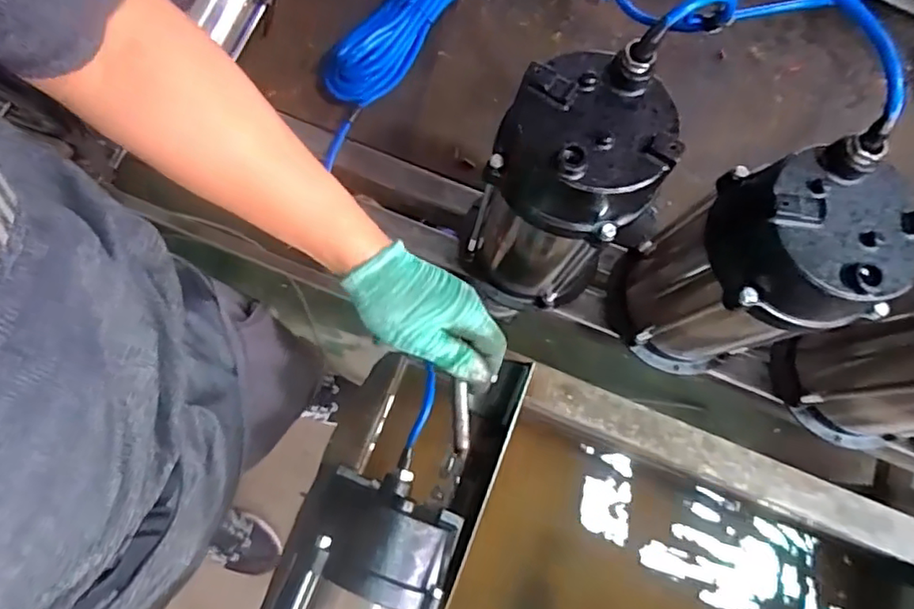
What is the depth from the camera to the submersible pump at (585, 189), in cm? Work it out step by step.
Edge pixels: (649, 33), (515, 309)
Actual size across the view ≈ 26.6 cm
Apparent size = √((649 - 515)² + (309 - 33)²) = 307 px
Focal length ≈ 590 px
Depth = focal length × actual size / apparent size = 590 × 26.6 / 307 = 51.1 cm
